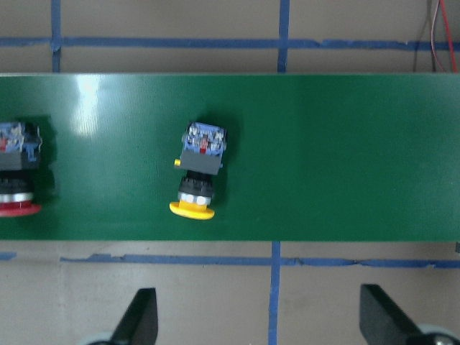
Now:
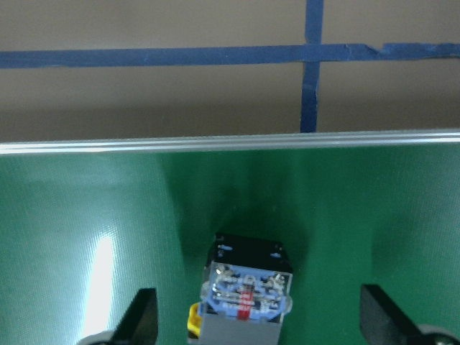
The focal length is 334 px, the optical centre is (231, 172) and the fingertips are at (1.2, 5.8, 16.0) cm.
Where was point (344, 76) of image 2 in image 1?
[301, 56]
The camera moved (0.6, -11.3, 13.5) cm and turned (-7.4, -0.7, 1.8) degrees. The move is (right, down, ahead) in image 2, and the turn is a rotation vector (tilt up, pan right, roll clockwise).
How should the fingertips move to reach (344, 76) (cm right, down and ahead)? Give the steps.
In image 1: (301, 56)
Lens distortion: small
Without the rotation = (301, 56) rotated by (7.4, 0.7, -1.8) degrees = (305, 2)
Shift in y = 2 - 76 = -74 px
Pixels from centre = 2 - 172 = -170 px
Depth = (focal length × move down - pixels from centre × move ahead) / shift = (334 × (-11.3) - (-170) × 13.5) / (-74) = (-3774.2 - (-2295)) / (-74) = -1479.2 / (-74) = 20.0 cm
Right of the camera = (x - centre x) × depth / focal length = (344 - 231) × 20.0 / 334 = 6.8 cm
Down from the camera = (y - centre y) × depth / focal length = (76 - 172) × 20.0 / 334 = -5.7 cm
Offset = (right, down, depth) - fingertips = (6.8, -5.7, 20.0) - (1.2, 5.8, 16.0) = (5.6, -11.5, 4.0) cm
Would closing now pinch that exact spot? no
